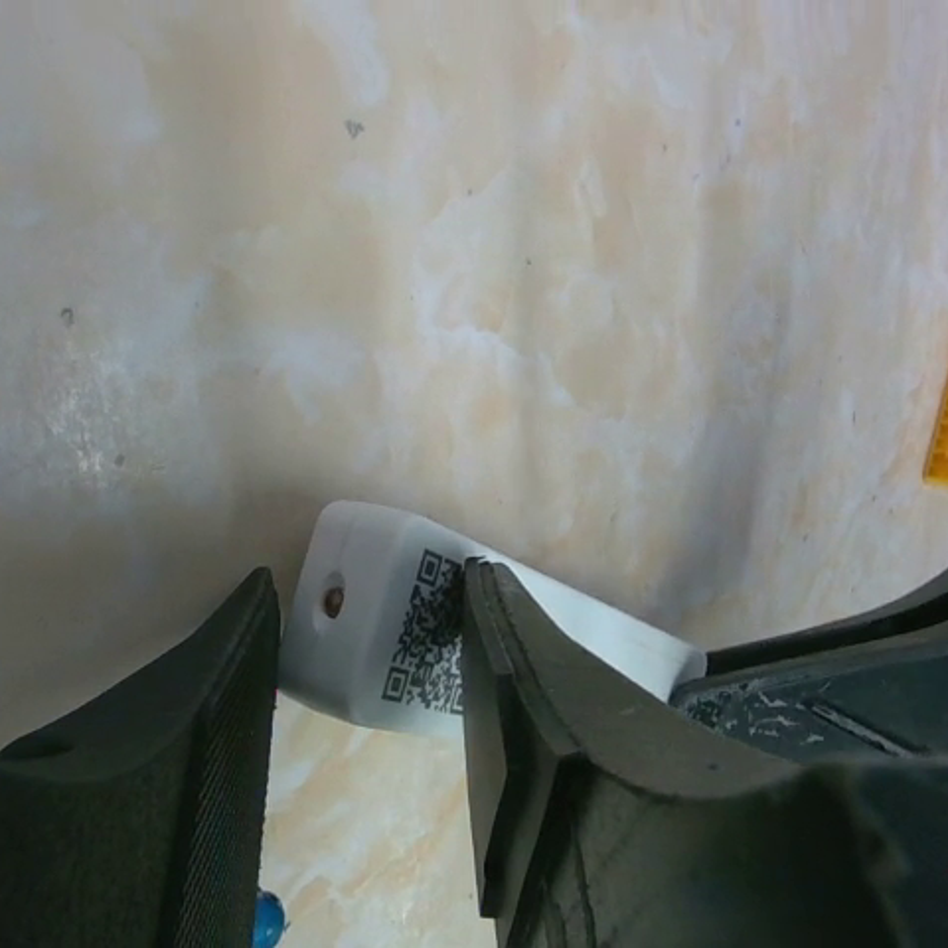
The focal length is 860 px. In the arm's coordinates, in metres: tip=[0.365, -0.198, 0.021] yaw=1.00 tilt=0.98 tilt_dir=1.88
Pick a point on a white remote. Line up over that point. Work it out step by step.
White remote: pixel (368, 652)
Going straight down, the gripper lands at: (379, 584)
Gap right in the picture ~ -0.011 m
Gap up in the picture ~ -0.007 m
Picture right, in the arm's axes = (cos(yaw), sin(yaw)) = (cos(1.00), sin(1.00)) = (0.540, 0.841)
Picture up, in the arm's axes = (-sin(yaw), cos(yaw)) = (-0.841, 0.540)
Move = gap right * picture right + gap up * picture up = -0.011 * (0.540, 0.841) + (-0.007) * (-0.841, 0.540) = (0.000, -0.013) m
Target = tip + move = (0.365, -0.198) + (0.000, -0.013) = (0.365, -0.211) m
Distance to move = sqrt(0.000**2 + (-0.013)**2) = 0.013 m
Lined up before moving (within 0.02 m)? 0.013 < 0.02, so yes
